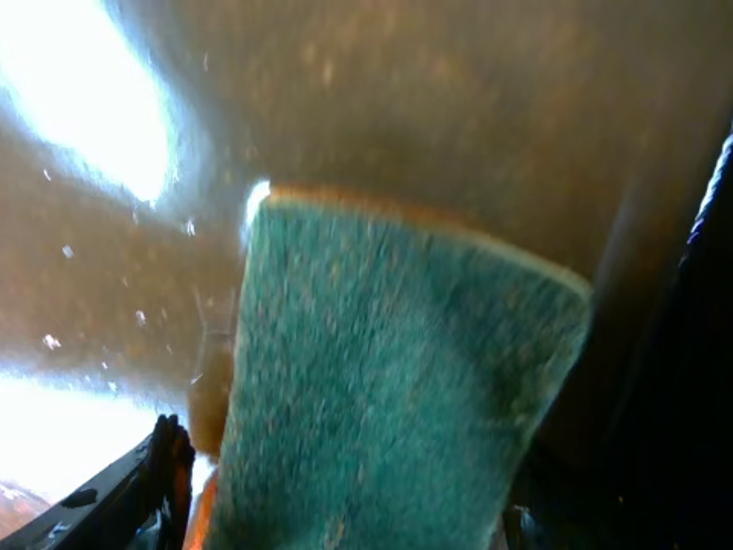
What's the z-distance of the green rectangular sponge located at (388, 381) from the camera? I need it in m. 0.081 m
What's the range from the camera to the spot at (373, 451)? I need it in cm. 8.3 cm
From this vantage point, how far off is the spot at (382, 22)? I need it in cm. 9.6 cm
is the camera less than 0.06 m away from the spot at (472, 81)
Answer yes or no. no
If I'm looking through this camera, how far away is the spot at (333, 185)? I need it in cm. 10.0 cm
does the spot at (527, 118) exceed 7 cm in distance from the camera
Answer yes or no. yes
